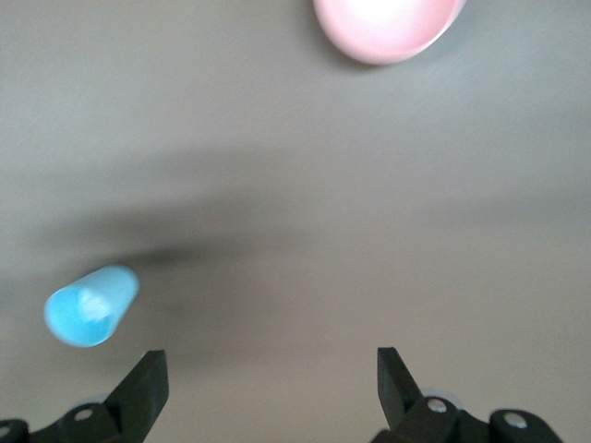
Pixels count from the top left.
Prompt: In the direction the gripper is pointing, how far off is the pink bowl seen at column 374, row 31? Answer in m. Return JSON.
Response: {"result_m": 0.225}

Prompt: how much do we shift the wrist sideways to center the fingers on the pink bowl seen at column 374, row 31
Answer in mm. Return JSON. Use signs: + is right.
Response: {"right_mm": 91}

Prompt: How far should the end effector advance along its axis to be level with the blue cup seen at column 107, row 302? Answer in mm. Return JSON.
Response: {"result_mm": 233}

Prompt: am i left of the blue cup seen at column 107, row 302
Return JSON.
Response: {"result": false}

